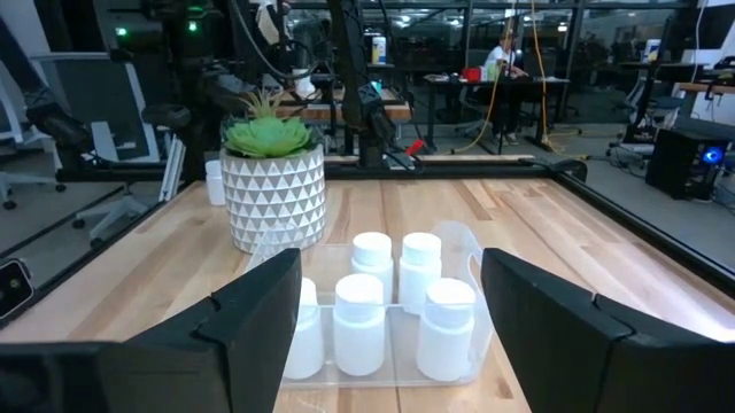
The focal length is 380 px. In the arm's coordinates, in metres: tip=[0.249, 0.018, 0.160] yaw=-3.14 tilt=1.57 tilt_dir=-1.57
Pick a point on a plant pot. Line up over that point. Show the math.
Plant pot: at (273, 187)
Going straight down, the gripper lands: below the image
Gap right in the image ≈ -0.121 m
Gap up in the image ≈ 0.321 m
Image right, in the arm's axes = (cos(yaw), sin(yaw)) = (cos(-3.14), sin(-3.14)) = (-1.000, -0.002)
Image up, in the arm's axes = (-sin(yaw), cos(yaw)) = (0.002, -1.000)
Move = gap right * image right + gap up * image up = -0.121 * (-1.000, -0.002) + 0.321 * (0.002, -1.000) = (0.122, -0.321) m
Goal = tip + move = (0.249, 0.018) + (0.122, -0.321) = (0.371, -0.303) m
Distance to move = sqrt(0.122^2 + (-0.321)^2) = 0.343 m
Lined up before the move (within 0.02 m)? 0.343 >= 0.02, so no
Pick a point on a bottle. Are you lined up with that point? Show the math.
Bottle: at (358, 311)
Going straight down, the gripper lands: below the image
Gap right in the image ≈ -0.020 m
Gap up in the image ≈ 0.115 m
Image right, in the arm's axes = (cos(yaw), sin(yaw)) = (cos(-3.14), sin(-3.14)) = (-1.000, -0.002)
Image up, in the arm's axes = (-sin(yaw), cos(yaw)) = (0.002, -1.000)
Move = gap right * image right + gap up * image up = -0.020 * (-1.000, -0.002) + 0.115 * (0.002, -1.000) = (0.020, -0.115) m
Goal = tip + move = (0.249, 0.018) + (0.020, -0.115) = (0.269, -0.097) m
Distance to move = sqrt(0.020^2 + (-0.115)^2) = 0.117 m
Lined up (within 0.02 m)? 0.117 >= 0.02, so no
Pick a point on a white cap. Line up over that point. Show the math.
White cap: at (371, 244)
Going straight down, the gripper lands: below the image
Gap right in the image ≈ -0.011 m
Gap up in the image ≈ 0.212 m
Image right, in the arm's axes = (cos(yaw), sin(yaw)) = (cos(-3.14), sin(-3.14)) = (-1.000, -0.002)
Image up, in the arm's axes = (-sin(yaw), cos(yaw)) = (0.002, -1.000)
Move = gap right * image right + gap up * image up = -0.011 * (-1.000, -0.002) + 0.212 * (0.002, -1.000) = (0.011, -0.212) m
Goal = tip + move = (0.249, 0.018) + (0.011, -0.212) = (0.260, -0.194) m
Distance to move = sqrt(0.011^2 + (-0.212)^2) = 0.212 m
Lined up before the move (within 0.02 m)? 0.212 >= 0.02, so no
